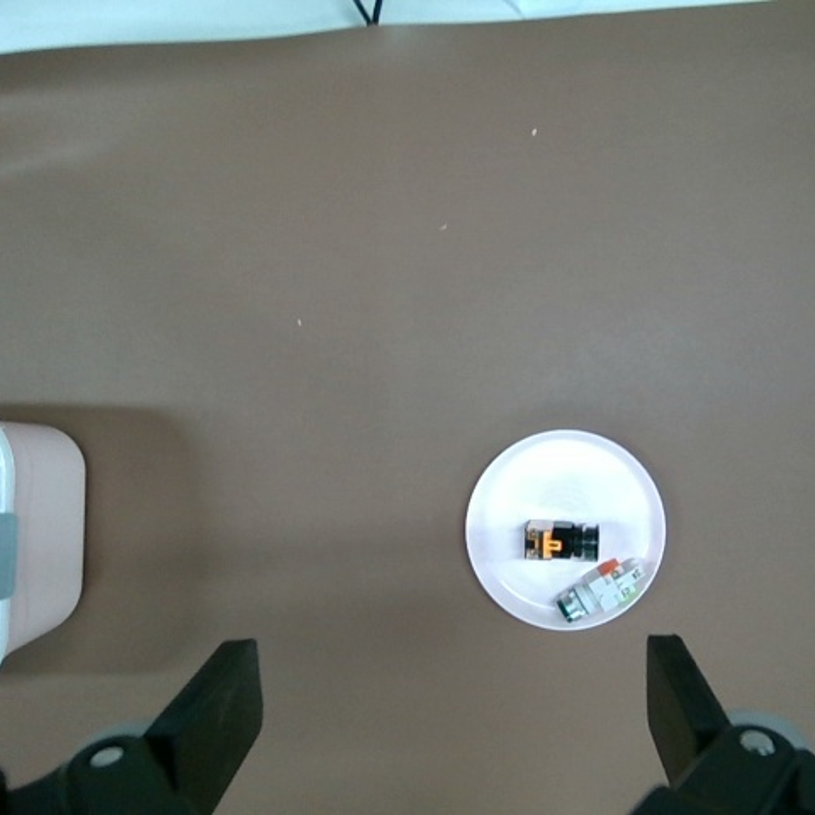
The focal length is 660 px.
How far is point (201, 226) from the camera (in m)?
0.65
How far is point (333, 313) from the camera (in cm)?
63.9
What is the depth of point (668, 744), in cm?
13.1
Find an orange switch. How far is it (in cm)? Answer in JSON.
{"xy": [561, 540], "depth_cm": 59.1}
